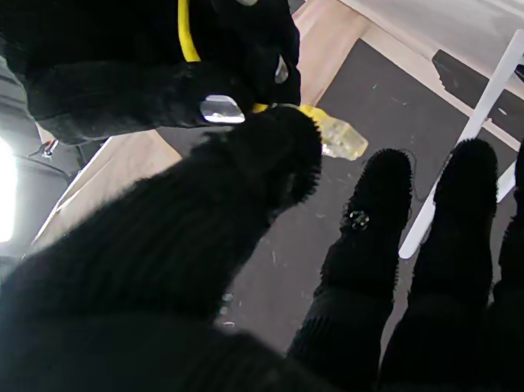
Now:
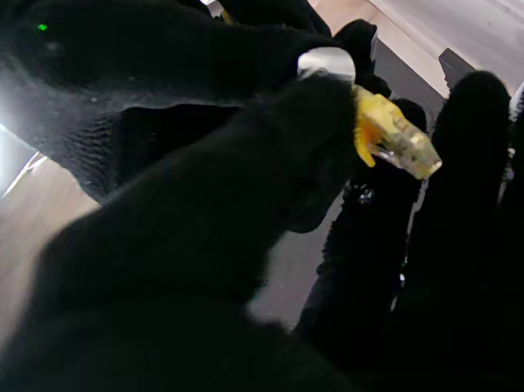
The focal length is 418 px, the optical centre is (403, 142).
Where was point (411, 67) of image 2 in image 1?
[406, 71]
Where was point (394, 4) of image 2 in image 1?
[384, 14]
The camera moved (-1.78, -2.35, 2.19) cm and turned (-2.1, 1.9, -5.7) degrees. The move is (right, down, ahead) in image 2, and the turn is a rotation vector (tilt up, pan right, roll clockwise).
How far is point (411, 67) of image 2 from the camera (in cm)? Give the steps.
Match in image 1: (406, 71)
Lens distortion: small
With the camera's turn undone = (406, 71) rotated by (2.1, -1.9, 5.7) degrees = (400, 55)
Shift in y = 55 - 67 = -12 px
Pixels from centre = 55 - 142 = -87 px
Depth = (focal length × move down - pixels from centre × move ahead) / shift = (418 × (-2.35) - (-87) × 2.19) / (-12) = (-982.3 - (-190.53)) / (-12) = -791.77 / (-12) = 66.0 cm
